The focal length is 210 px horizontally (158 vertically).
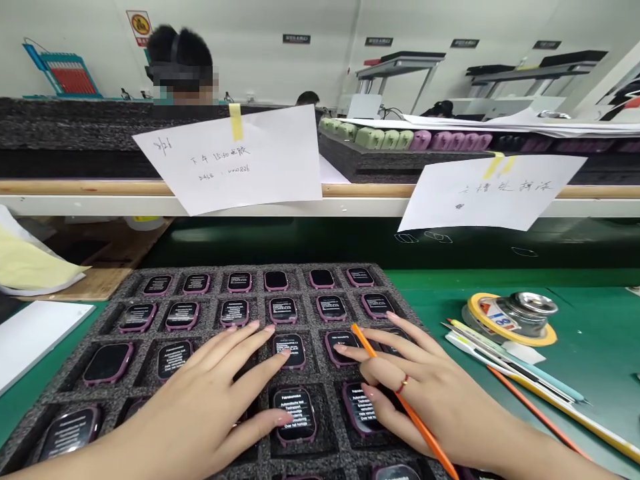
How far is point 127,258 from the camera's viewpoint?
354mm

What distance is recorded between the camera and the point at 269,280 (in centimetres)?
39.6

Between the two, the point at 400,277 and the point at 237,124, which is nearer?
the point at 237,124

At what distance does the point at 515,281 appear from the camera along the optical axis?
1.648ft

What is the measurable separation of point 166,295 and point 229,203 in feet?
0.73

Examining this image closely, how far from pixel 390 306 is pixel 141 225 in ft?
1.76

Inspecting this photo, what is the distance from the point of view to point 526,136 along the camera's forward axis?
25.9cm

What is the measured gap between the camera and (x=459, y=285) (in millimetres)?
461

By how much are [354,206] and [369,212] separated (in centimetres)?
2.1

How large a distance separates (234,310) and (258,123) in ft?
0.95

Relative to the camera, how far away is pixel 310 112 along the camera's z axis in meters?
0.16

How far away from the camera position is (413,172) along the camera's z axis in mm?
235

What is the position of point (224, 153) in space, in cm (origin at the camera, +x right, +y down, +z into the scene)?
(-8.2, -9.9, 17.4)

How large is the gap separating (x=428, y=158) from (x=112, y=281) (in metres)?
0.51

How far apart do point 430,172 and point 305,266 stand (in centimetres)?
25.4

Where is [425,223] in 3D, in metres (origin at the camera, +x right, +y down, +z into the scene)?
(0.116, -0.024, 0.270)

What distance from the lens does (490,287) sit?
0.47 meters

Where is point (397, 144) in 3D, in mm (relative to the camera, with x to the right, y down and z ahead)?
(74, -127, 234)

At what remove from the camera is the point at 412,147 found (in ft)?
0.78
